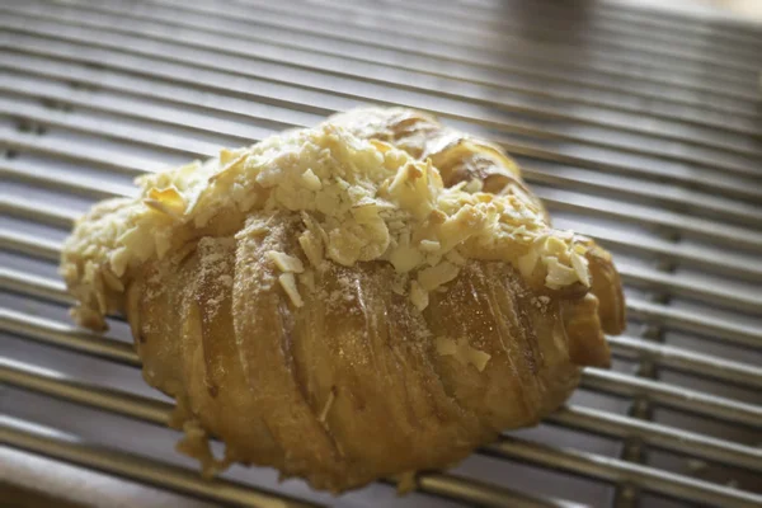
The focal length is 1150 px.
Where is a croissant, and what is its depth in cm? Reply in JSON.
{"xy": [347, 299], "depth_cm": 28.9}
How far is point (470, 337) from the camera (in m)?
0.294
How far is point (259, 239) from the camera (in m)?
0.296
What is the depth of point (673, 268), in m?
0.386
